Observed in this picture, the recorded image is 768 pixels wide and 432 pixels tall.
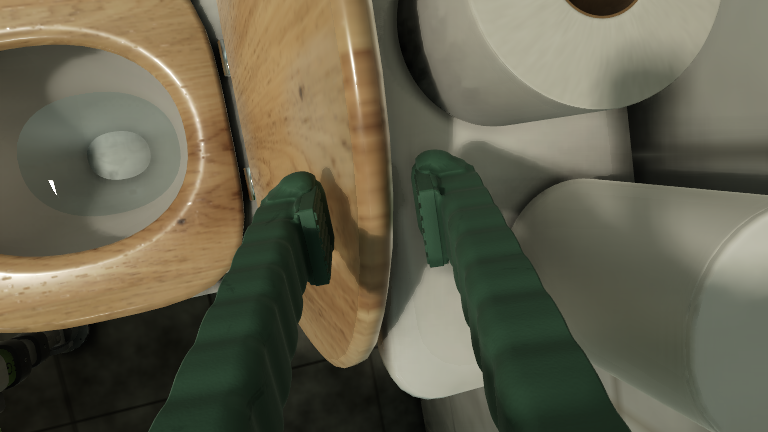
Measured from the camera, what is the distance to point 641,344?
198 mm

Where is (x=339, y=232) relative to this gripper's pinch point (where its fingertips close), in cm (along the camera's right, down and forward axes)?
(-1.6, 1.1, 1.8)

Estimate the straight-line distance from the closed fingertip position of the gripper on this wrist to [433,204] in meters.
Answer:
0.044

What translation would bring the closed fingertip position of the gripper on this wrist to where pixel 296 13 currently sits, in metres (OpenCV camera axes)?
(-0.035, -0.091, 0.010)

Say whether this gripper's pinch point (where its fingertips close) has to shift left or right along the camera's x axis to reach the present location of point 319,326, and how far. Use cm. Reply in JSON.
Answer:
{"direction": "left", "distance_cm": 4.0}

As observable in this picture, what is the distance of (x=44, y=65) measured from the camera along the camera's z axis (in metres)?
0.700

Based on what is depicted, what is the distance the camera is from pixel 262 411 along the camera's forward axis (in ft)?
0.372

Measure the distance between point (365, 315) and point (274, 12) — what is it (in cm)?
17.4

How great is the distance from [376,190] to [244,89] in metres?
0.342

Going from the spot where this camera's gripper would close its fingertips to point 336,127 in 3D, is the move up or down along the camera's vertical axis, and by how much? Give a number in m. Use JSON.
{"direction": "up", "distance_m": 0.034}

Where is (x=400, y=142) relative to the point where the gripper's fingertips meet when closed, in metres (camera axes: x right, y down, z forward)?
(0.014, -0.037, 0.054)

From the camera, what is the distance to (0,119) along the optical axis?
725 millimetres

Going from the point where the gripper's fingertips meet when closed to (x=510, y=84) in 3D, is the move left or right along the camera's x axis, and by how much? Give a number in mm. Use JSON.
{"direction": "right", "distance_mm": 55}

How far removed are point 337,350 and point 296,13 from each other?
193mm

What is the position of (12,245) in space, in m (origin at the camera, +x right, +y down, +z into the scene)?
(-0.493, 0.039, 0.696)

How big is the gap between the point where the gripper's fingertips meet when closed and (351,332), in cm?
7.6

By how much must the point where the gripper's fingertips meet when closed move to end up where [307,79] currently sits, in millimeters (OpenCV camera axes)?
(-31, -62, 16)

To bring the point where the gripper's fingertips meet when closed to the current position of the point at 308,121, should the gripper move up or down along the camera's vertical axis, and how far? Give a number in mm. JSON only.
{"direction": "up", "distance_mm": 45}

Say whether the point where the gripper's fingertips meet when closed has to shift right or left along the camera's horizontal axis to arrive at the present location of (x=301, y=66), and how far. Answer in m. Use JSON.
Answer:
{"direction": "left", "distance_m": 0.035}

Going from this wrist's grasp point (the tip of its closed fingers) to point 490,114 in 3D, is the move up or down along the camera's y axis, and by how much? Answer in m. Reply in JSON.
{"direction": "up", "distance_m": 0.046}
